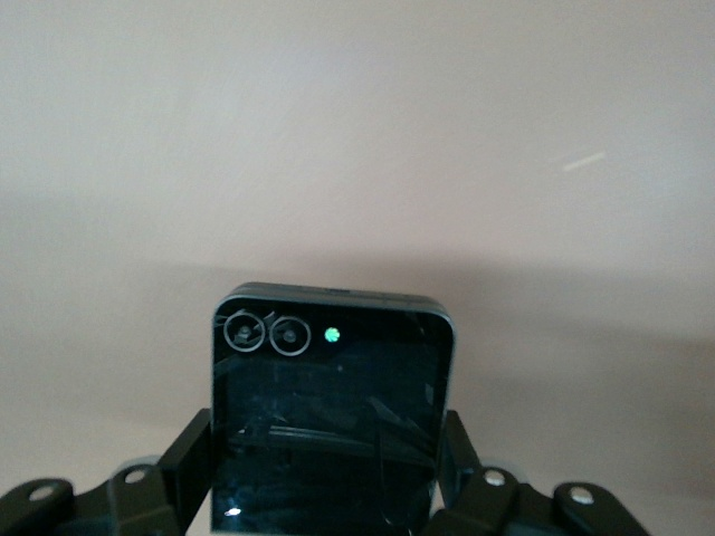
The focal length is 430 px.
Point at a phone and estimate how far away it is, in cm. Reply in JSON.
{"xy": [331, 376], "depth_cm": 13.0}
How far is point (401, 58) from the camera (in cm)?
19.3
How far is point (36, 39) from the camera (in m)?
0.19
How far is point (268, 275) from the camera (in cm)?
21.0
